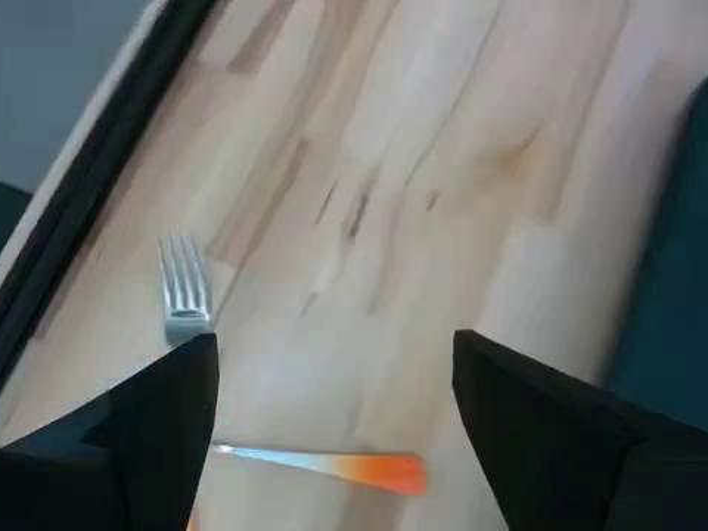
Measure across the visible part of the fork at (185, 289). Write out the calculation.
Actual span ≈ 2.7 cm
Endpoints: (163, 291), (210, 287)
Span in the image = sqrt((210 - 163)^2 + (291 - 287)^2) = 47 px
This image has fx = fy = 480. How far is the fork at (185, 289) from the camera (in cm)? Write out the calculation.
Depth = focal length * actual span / span in the image = 480 * 2.7 / 47 = 27.6 cm
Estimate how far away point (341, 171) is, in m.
0.283
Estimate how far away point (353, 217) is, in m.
0.275
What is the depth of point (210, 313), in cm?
26.8
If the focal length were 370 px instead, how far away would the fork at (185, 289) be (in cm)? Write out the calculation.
Depth = focal length * actual span / span in the image = 370 * 2.7 / 47 = 21.3 cm
